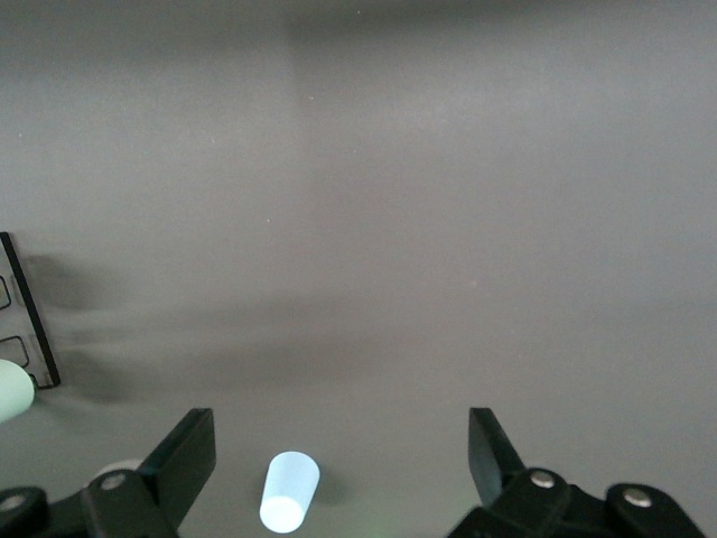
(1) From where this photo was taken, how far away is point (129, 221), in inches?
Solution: 22.1in
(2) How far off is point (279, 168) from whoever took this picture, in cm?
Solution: 53.9cm
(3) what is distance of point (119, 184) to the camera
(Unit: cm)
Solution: 55.1cm
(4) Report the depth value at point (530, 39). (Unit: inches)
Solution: 19.5in
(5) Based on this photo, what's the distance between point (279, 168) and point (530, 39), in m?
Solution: 0.331m
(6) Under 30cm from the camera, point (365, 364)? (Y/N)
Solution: N
